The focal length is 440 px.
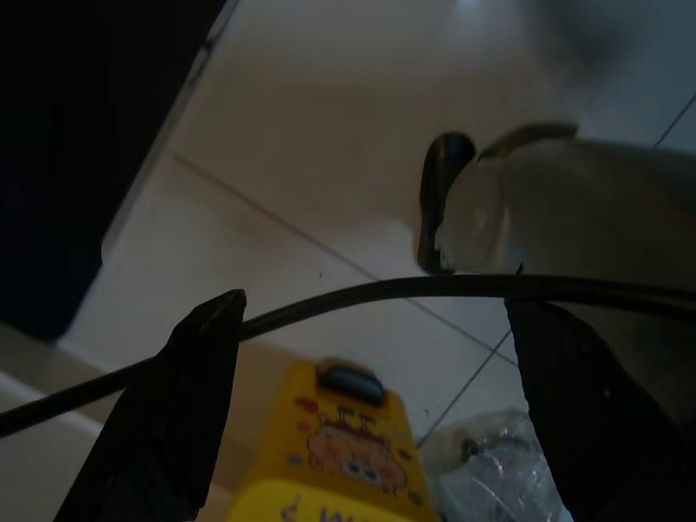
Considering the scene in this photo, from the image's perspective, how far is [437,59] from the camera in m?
0.553

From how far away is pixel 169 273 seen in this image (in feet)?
1.980

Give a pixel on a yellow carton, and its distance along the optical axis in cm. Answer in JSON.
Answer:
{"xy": [342, 458], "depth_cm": 44.9}

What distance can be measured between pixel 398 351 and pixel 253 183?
12.51 inches

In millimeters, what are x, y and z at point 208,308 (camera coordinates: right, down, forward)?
(-31, 12, 95)

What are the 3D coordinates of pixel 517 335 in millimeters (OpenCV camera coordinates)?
(41, 20, 104)

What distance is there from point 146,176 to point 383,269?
1.121ft

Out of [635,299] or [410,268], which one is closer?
[635,299]

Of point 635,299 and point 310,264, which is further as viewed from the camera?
point 310,264

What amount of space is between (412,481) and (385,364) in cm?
19.9

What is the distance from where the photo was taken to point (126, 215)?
585 mm

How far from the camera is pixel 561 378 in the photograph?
84 millimetres

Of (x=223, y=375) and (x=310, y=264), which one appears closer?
(x=223, y=375)

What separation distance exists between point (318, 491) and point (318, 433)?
0.287ft

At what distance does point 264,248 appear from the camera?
1.976 feet

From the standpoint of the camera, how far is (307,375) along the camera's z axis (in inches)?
23.92

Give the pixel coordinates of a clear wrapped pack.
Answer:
(489, 458)

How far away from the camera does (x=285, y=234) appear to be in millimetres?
601

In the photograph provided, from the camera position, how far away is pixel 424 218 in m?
0.583
